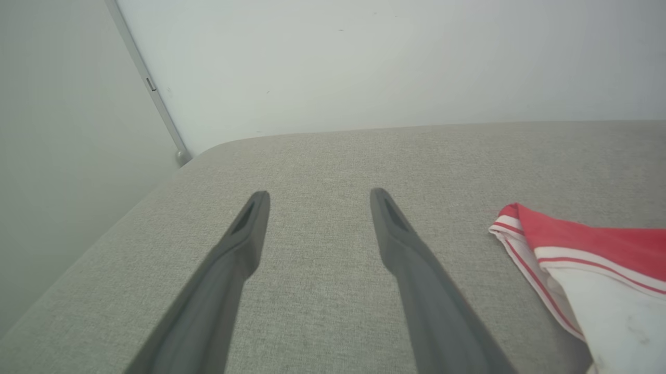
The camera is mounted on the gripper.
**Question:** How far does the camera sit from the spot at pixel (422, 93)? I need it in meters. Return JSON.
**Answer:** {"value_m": 0.618}

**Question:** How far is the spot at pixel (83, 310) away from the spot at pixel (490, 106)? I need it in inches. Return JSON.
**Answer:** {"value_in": 30.8}

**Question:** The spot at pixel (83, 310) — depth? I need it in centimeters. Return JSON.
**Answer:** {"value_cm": 22.9}

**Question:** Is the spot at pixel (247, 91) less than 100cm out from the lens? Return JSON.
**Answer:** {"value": true}

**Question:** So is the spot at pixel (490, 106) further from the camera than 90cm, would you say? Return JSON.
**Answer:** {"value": false}

